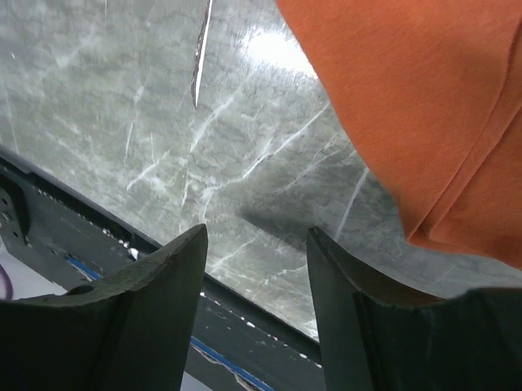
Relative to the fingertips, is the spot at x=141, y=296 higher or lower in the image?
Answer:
In the image, the spot at x=141, y=296 appears lower than the fingertips.
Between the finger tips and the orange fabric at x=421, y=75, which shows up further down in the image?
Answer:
In the image, the finger tips appear further down.
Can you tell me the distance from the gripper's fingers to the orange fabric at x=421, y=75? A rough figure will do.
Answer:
Looks like 0.09 m.
